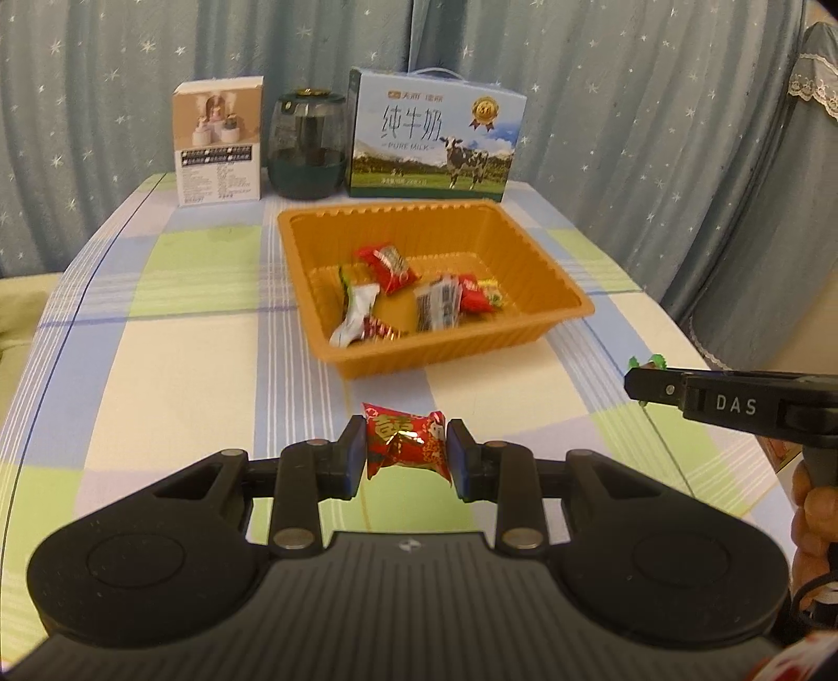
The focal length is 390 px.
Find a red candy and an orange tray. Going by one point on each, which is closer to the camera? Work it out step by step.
Red candy: pixel (385, 261), depth ≈ 40.1 cm
Orange tray: pixel (461, 237), depth ≈ 47.7 cm
Depths: 40.1 < 47.7
Closer to the camera: red candy
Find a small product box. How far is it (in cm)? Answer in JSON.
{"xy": [216, 117], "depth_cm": 43.9}
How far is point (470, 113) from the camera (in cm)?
53.7
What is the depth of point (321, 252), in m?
0.416
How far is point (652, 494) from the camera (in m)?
0.069
